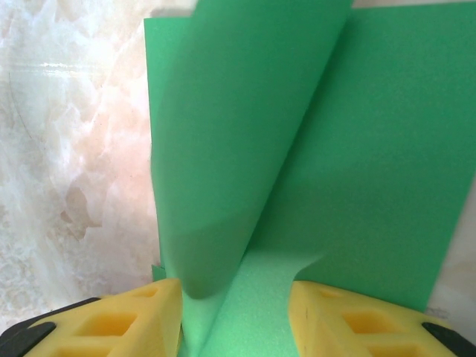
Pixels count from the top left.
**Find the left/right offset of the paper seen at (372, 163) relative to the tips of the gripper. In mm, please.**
For the paper seen at (372, 163): 30 millimetres to the right.

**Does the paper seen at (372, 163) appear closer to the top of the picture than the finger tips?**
Yes.

